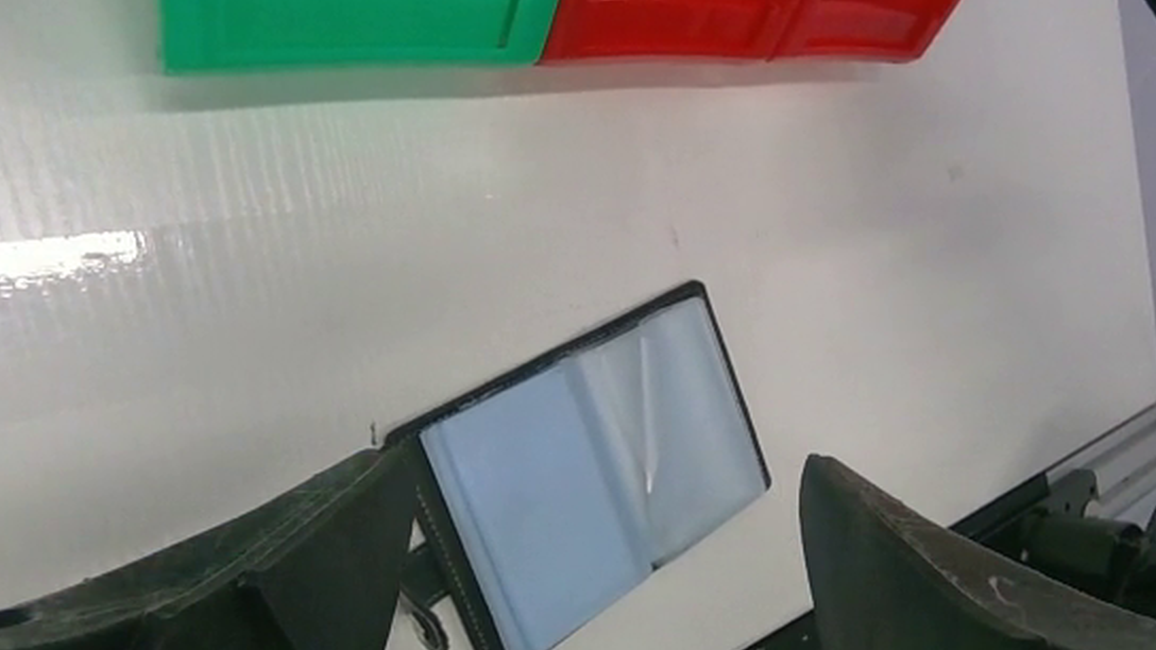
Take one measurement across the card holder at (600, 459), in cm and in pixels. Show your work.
Real span ≈ 9.9 cm
Edges: (517, 371), (628, 590)
Span in pixels = √((628 − 517)² + (590 − 371)²) = 246 px
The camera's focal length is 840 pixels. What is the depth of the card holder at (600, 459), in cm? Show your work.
Distance from the camera = focal length × real span ÷ span in pixels = 840 × 9.9 ÷ 246 = 33.8 cm
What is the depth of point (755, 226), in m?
0.395
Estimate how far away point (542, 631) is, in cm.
31.0
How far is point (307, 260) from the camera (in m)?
0.268
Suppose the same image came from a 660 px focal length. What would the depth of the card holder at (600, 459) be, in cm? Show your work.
Distance from the camera = focal length × real span ÷ span in pixels = 660 × 9.9 ÷ 246 = 26.6 cm
